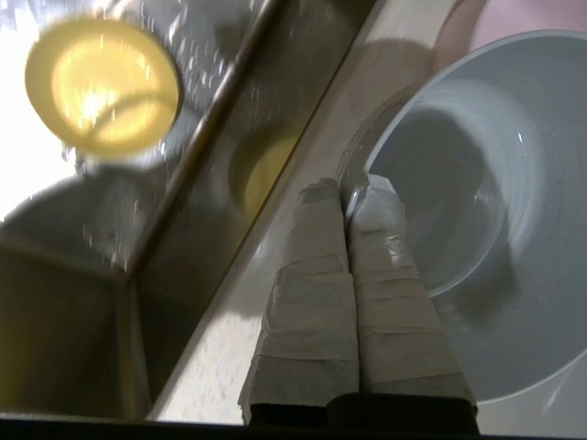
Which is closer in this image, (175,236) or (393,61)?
(393,61)

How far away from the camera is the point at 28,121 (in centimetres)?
38.1

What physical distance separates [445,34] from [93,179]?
0.338 meters

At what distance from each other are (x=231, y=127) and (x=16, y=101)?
196 millimetres

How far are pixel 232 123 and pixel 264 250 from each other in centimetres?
21.2

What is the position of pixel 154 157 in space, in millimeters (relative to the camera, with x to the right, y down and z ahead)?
(-141, -64, 421)

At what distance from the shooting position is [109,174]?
0.412m

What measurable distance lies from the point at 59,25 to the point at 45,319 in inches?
10.45

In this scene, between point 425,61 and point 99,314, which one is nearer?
point 425,61

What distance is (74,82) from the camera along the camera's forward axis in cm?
38.4

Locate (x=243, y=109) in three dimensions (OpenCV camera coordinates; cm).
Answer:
(-5.2, -11.7, 43.7)

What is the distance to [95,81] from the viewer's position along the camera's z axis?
0.389m

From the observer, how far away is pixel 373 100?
0.264 metres

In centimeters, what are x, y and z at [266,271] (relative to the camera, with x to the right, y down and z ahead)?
(-1.7, 3.4, 27.2)

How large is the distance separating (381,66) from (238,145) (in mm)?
214

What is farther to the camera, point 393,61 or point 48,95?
point 48,95

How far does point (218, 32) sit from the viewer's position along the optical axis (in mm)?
417

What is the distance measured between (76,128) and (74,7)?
0.356 feet

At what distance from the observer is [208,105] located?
0.428 m

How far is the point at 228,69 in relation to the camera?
427 millimetres

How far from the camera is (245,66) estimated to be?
1.414ft
